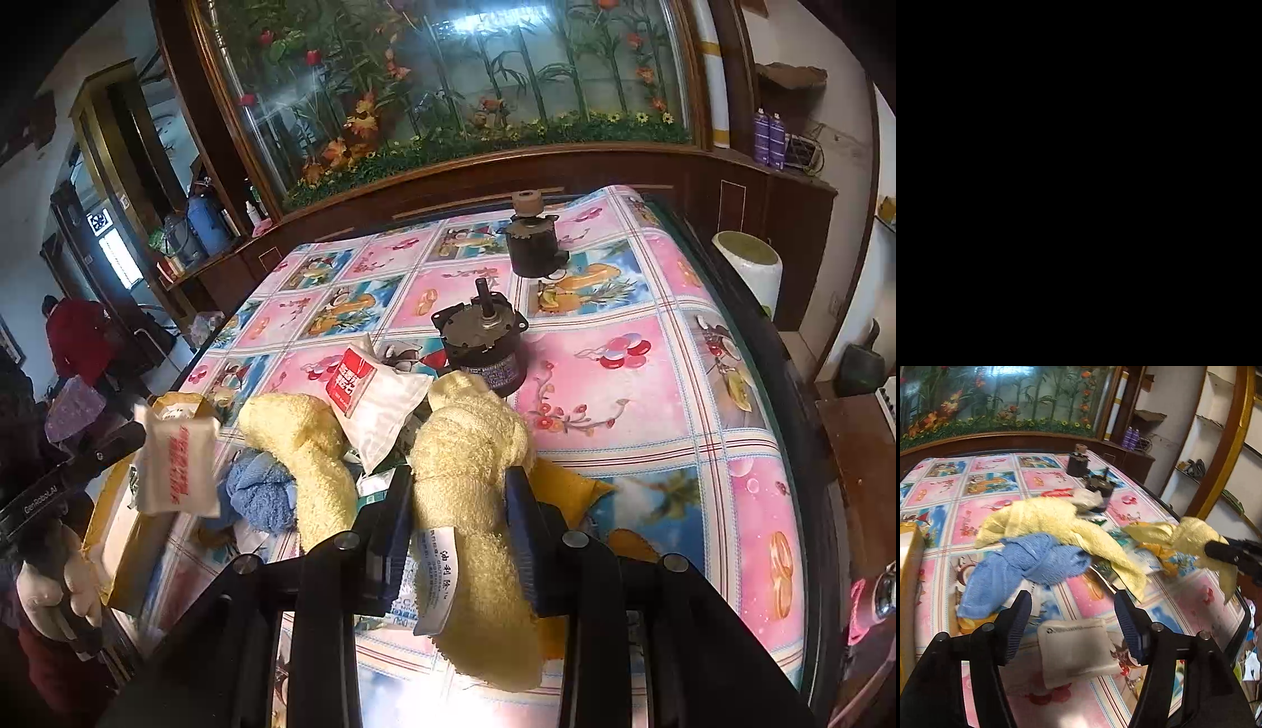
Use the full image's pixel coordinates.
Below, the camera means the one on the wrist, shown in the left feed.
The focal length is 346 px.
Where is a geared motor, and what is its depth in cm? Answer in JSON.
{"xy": [485, 345], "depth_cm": 23.8}
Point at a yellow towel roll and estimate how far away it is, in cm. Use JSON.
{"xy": [305, 449], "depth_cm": 21.4}
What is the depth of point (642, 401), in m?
0.226
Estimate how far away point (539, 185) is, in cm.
106.6
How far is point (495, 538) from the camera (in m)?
0.104
